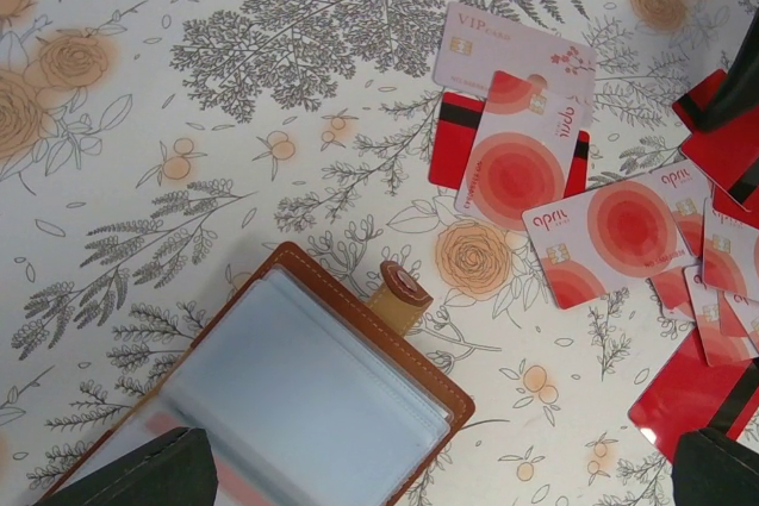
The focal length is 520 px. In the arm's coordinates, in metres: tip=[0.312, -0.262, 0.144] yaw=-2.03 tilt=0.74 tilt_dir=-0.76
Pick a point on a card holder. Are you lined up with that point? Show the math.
Card holder: pixel (310, 404)
Spot straight below the gripper: (373, 433)
Error right in the picture ≈ -0.025 m
Error up in the picture ≈ 0.011 m
Picture right, in the arm's axes = (cos(yaw), sin(yaw)) = (cos(-2.03), sin(-2.03)) = (-0.443, -0.896)
Picture up, in the arm's axes = (-sin(yaw), cos(yaw)) = (0.896, -0.443)
Move = error right · picture right + error up · picture up = -0.025 · (-0.443, -0.896) + 0.011 · (0.896, -0.443) = (0.021, 0.018) m
Goal = tip + move = (0.312, -0.262) + (0.021, 0.018) = (0.333, -0.244) m
Length of the move = √(0.021² + 0.018²) = 0.028 m
Lined up (within 0.02 m)? 0.028 ≥ 0.02, so no
